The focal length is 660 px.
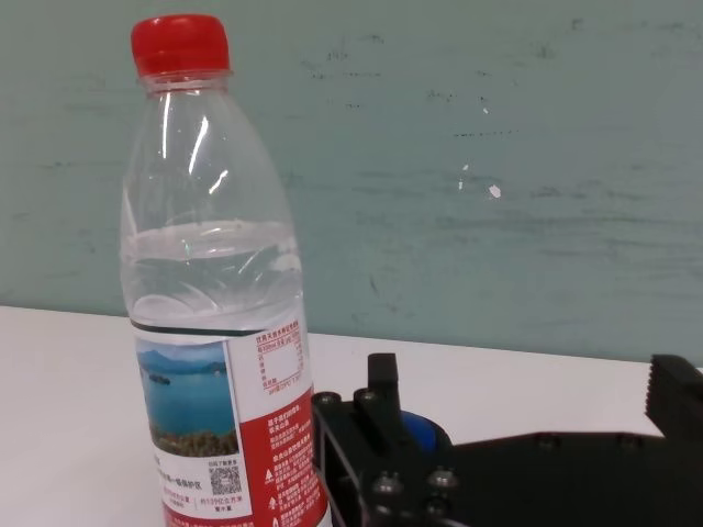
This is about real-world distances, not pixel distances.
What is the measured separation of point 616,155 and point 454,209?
119 mm

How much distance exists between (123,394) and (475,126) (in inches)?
12.67

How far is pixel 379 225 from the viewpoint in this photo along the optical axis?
0.533 meters

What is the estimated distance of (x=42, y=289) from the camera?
72.6cm

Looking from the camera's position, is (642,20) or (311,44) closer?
(642,20)

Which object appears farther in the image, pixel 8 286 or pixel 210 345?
pixel 8 286

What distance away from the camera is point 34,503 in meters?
0.359

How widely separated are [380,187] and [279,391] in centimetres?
31.2

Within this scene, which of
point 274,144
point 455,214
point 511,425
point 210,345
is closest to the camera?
point 210,345

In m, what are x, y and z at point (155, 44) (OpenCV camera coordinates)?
(-0.066, -0.074, 0.216)

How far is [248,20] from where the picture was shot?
1.750 feet

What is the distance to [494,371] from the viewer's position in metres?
0.475

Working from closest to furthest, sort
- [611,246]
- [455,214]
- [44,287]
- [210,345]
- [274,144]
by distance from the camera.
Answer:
[210,345], [611,246], [455,214], [274,144], [44,287]

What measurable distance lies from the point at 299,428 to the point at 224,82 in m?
0.127

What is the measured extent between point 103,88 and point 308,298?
0.271 metres

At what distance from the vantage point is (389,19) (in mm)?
485

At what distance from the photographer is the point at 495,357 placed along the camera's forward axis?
1.638 feet

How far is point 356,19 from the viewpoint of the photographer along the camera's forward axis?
49.5 cm

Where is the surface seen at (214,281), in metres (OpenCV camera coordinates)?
(-0.048, 0.003, 0.218)

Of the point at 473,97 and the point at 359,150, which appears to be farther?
the point at 359,150

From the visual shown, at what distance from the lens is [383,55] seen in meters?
0.494

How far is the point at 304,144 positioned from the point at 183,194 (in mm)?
334

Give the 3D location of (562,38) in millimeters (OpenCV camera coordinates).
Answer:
(132, -153, 439)
